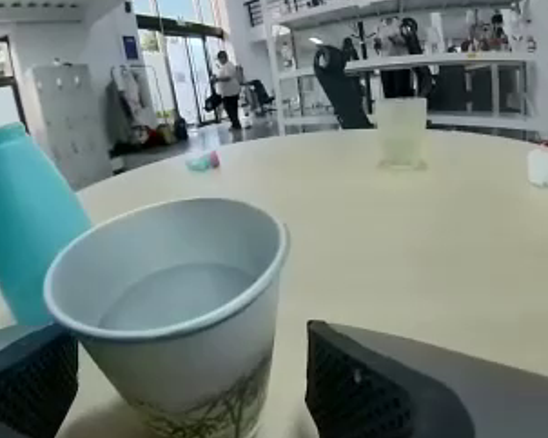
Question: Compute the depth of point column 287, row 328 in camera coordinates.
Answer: about 16.0 centimeters

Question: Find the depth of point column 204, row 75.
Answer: about 549.0 centimeters

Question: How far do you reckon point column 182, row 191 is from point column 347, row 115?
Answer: about 129.3 centimeters

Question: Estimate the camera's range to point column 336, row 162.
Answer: about 47.9 centimeters

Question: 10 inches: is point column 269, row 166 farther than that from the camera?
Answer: yes

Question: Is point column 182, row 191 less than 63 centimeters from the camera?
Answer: yes

